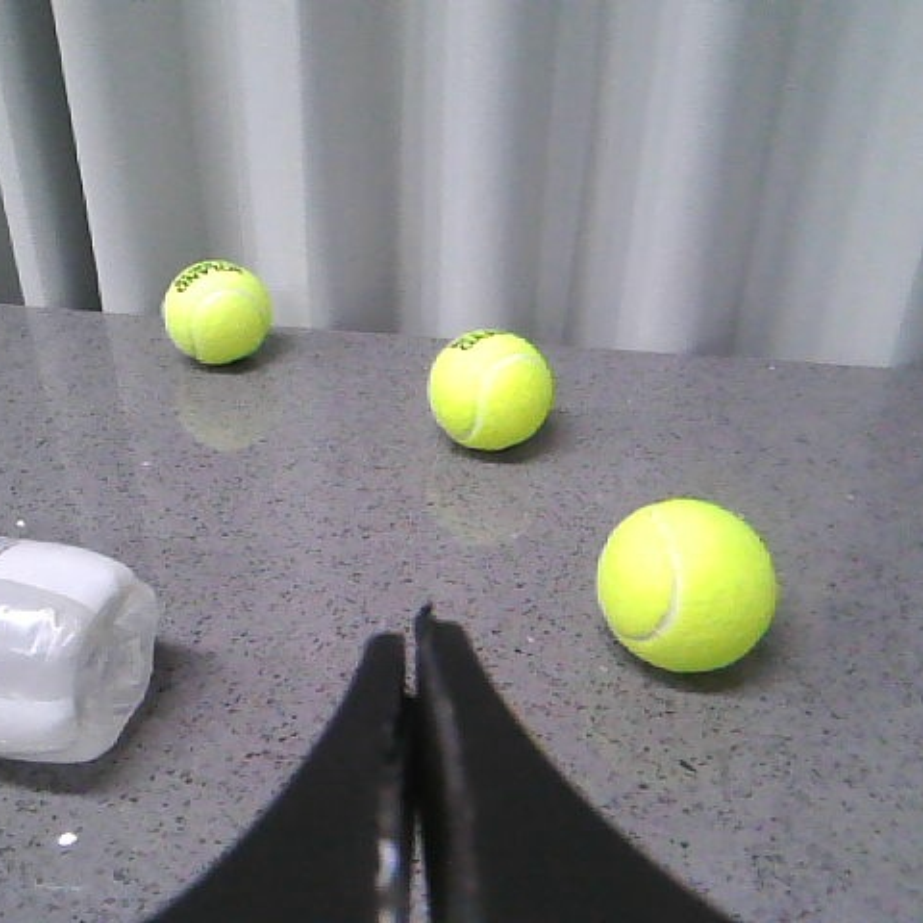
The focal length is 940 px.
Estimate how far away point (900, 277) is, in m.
0.597
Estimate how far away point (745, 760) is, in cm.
33.4
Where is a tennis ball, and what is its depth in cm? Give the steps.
Location: (685, 568)
Edge pixels: (598, 585), (775, 585)
Size in pixels = 775 - 598 = 177 px
Real size: about 6.5 cm
Distance = focal length * real size / size in pixels = 940 * 6.5 / 177 = 34.5 cm
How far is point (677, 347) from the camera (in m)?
0.647
